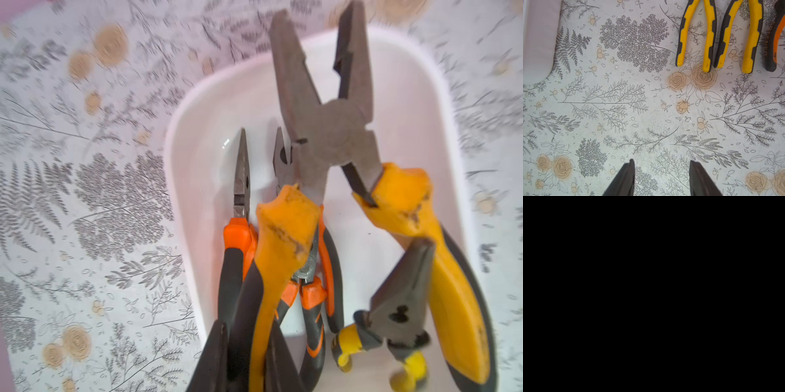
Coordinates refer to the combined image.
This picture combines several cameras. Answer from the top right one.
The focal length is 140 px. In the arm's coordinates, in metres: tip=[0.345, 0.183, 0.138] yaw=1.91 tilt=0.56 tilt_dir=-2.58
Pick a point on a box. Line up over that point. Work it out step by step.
Box: pixel (538, 25)
Where the gripper would land: (671, 133)
Error right in the image: about -0.204 m
Error up in the image: about 0.154 m
Image right, in the arm's axes = (cos(yaw), sin(yaw)) = (cos(1.91), sin(1.91)) = (-0.333, 0.943)
Image up, in the arm's axes = (-sin(yaw), cos(yaw)) = (-0.943, -0.333)
Move = error right * image right + error up * image up = -0.204 * (-0.333, 0.943) + 0.154 * (-0.943, -0.333) = (-0.077, -0.244) m
Target = tip + move = (0.345, 0.183) + (-0.077, -0.244) = (0.268, -0.061) m
Length of the move = sqrt((-0.077)^2 + (-0.244)^2) = 0.256 m
Lined up to begin with (within 0.02 m)? 0.256 >= 0.02, so no
